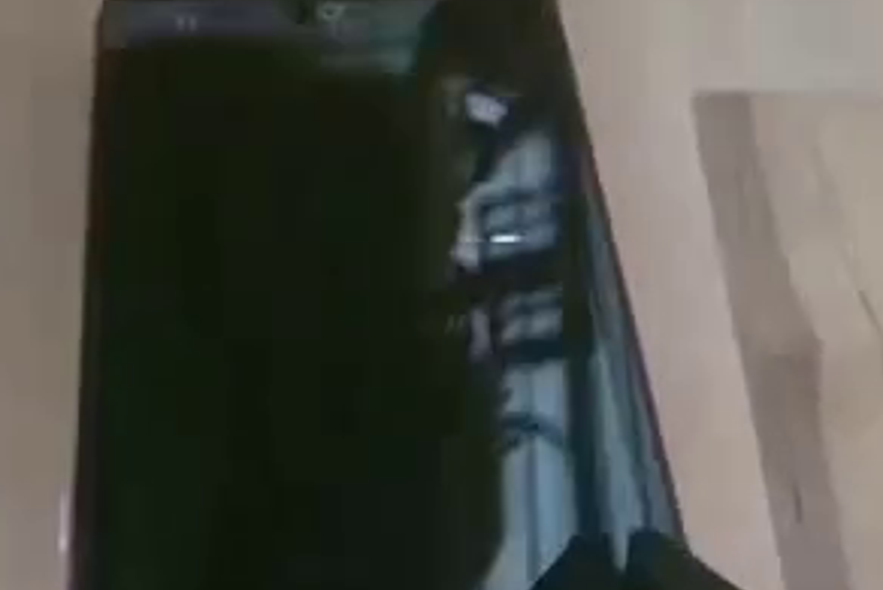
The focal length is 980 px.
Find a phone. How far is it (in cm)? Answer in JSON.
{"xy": [370, 416], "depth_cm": 11.9}
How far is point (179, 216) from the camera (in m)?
0.130
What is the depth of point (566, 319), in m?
0.124
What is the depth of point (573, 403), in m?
0.119
